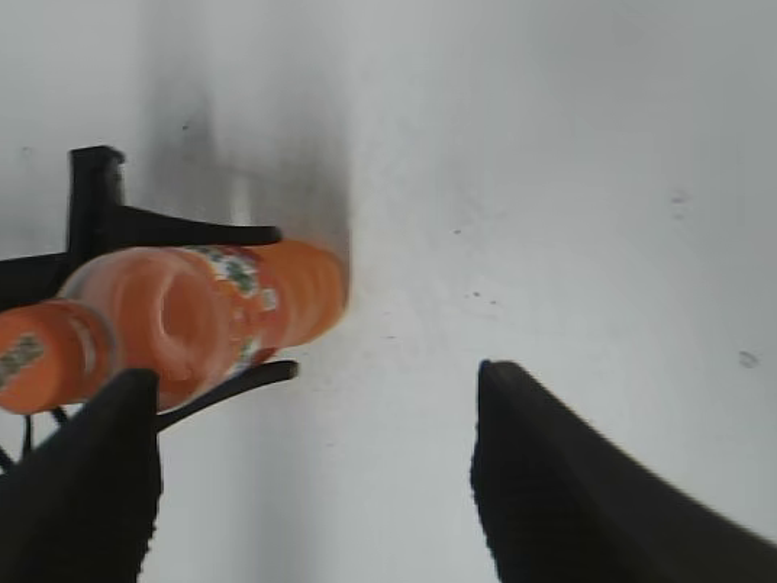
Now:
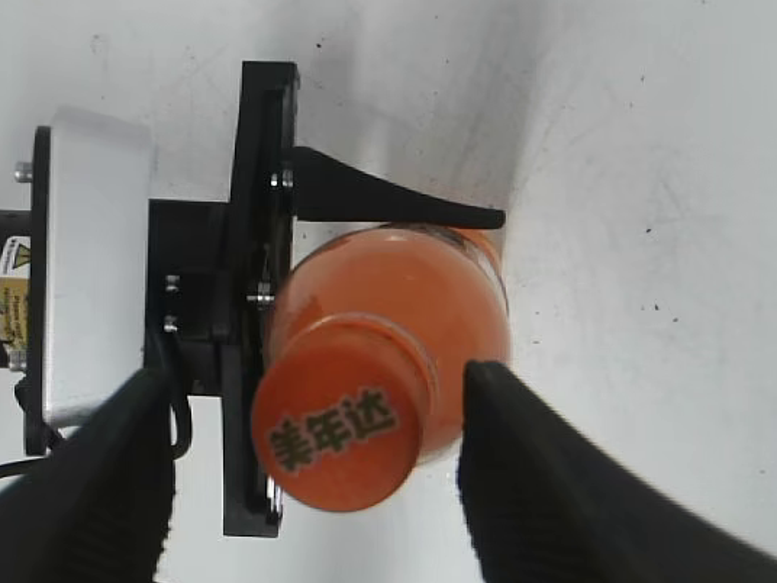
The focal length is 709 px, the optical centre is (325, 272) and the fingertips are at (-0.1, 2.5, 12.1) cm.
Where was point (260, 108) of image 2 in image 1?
[89, 181]
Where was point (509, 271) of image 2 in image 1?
[358, 281]
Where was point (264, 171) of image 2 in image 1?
[93, 225]
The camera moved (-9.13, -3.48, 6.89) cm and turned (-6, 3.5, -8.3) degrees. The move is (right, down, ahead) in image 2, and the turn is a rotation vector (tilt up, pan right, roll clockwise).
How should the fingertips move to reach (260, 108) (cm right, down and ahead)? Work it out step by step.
Match in image 1: (89, 181)
Lens distortion: small
With the camera's turn undone = (89, 181) rotated by (6, -3.5, 8.3) degrees = (56, 63)
Parallax in x = 56 - 260 = -204 px
Pixels from centre = 56 - 325 = -269 px
Depth = (focal length * move right - pixels from centre * move ahead) / parallax = (709 * (-9.13) - (-269) * 6.89) / (-204) = (-6473.17 - (-1853.41)) / (-204) = -4619.76 / (-204) = 22.6 cm
Right of the camera = (x - centre x) * depth / focal length = (260 - 325) * 22.6 / 709 = -2.1 cm
Down from the camera = (y - centre y) * depth / focal length = (108 - 272) * 22.6 / 709 = -5.2 cm
Offset = (right, down, depth) - fingertips = (-2.1, -5.2, 22.6) - (-0.1, 2.5, 12.1) = (-2.0, -7.7, 10.5) cm
Would the fingertips close on that exact spot? no
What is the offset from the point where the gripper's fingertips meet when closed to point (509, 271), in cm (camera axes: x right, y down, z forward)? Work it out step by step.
Match in image 1: (358, 281)
Lens distortion: small
With the camera's turn undone = (358, 281) rotated by (6, -3.5, 8.3) degrees = (319, 208)
Parallax in x = 319 - 509 = -190 px
Pixels from centre = 319 - 325 = -6 px
Depth = (focal length * move right - pixels from centre * move ahead) / parallax = (709 * (-9.13) - (-6) * 6.89) / (-190) = (-6473.17 - (-41.34)) / (-190) = -6431.83 / (-190) = 33.9 cm
Right of the camera = (x - centre x) * depth / focal length = (509 - 325) * 33.9 / 709 = 8.8 cm
Down from the camera = (y - centre y) * depth / focal length = (271 - 272) * 33.9 / 709 = 0.0 cm
Offset = (right, down, depth) - fingertips = (8.8, 0.0, 33.9) - (-0.1, 2.5, 12.1) = (8.9, -2.5, 21.8) cm
Would the fingertips close on that exact spot? no
